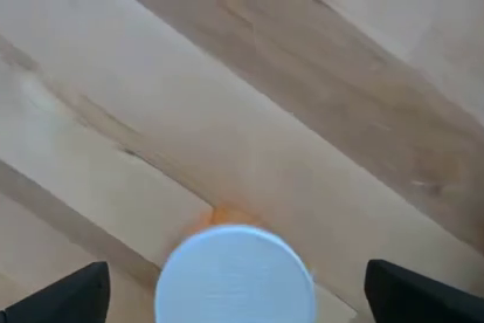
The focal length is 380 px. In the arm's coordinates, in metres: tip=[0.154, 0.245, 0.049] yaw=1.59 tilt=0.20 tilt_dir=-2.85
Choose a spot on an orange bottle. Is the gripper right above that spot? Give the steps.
Orange bottle: pixel (234, 303)
Going straight down, the gripper lands at: (244, 274)
Error right in the image ≈ -0.002 m
Error up in the image ≈ -0.009 m
Image right, in the arm's axes = (cos(yaw), sin(yaw)) = (cos(1.59), sin(1.59)) = (-0.019, 1.000)
Image up, in the arm's axes = (-sin(yaw), cos(yaw)) = (-1.000, -0.019)
Move = error right × image right + error up × image up = -0.002 × (-0.019, 1.000) + (-0.009) × (-1.000, -0.019) = (0.009, -0.002) m
Target = tip + move = (0.154, 0.245) + (0.009, -0.002) = (0.163, 0.243) m
Distance to move = √(0.009² + (-0.002)²) = 0.009 m
Lined up (within 0.02 m)? 0.009 < 0.02, so yes
